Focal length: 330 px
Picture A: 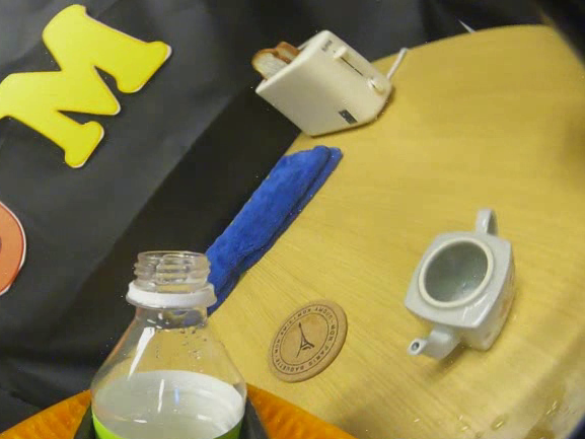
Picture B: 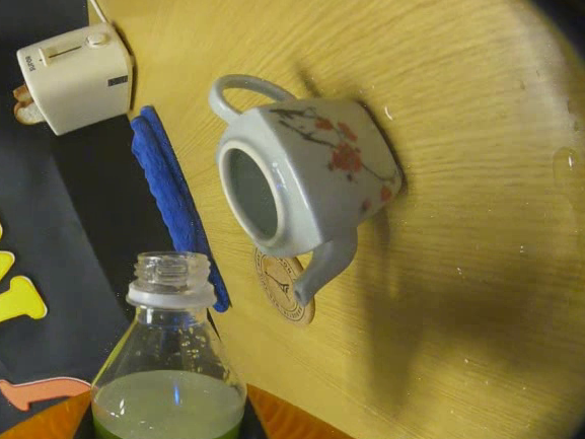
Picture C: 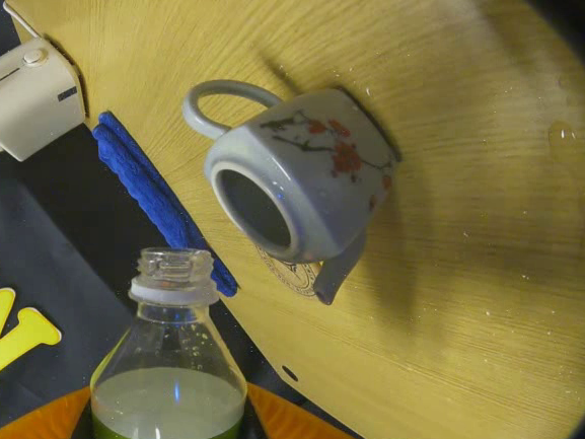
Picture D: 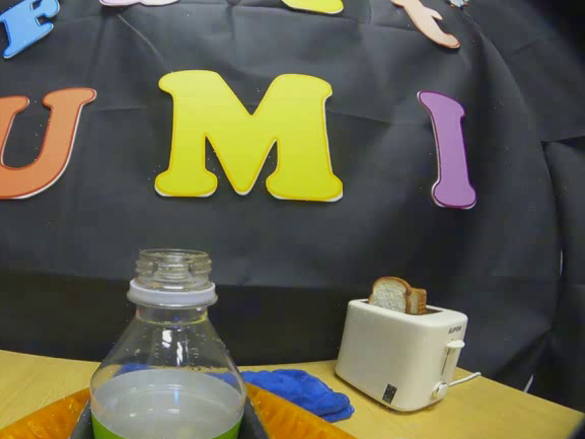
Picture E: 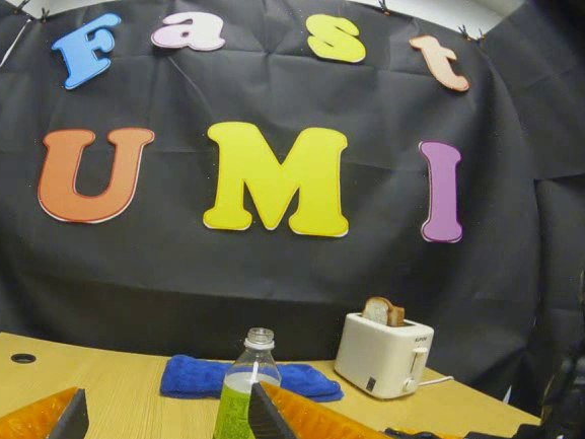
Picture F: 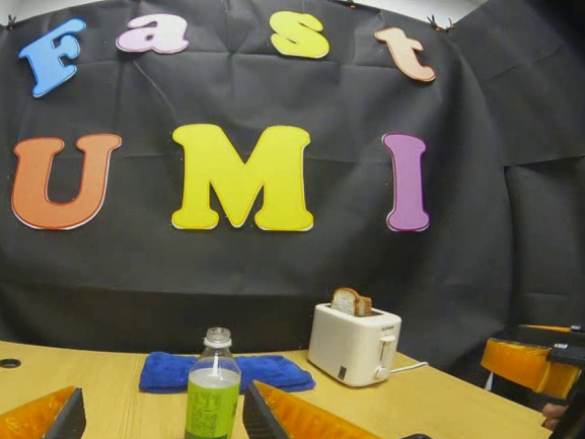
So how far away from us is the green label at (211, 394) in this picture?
28.1 centimetres.

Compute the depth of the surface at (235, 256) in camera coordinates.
69.4 centimetres.

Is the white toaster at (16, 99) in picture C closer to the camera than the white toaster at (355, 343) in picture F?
Yes.

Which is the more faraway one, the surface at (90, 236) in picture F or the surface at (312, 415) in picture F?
The surface at (90, 236) in picture F.

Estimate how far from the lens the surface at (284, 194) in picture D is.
53.6 centimetres.

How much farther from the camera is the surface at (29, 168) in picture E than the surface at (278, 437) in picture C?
51.3 centimetres.

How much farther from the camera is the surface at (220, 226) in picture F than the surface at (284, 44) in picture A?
22.3 centimetres.

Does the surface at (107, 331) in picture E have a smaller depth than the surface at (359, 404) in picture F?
No.

